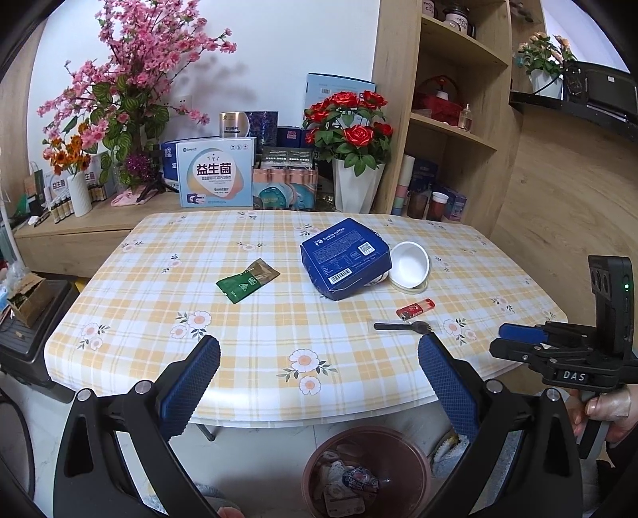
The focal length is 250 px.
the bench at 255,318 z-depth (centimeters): 36.5
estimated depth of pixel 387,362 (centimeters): 31.8
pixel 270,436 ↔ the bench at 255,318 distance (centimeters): 49.8
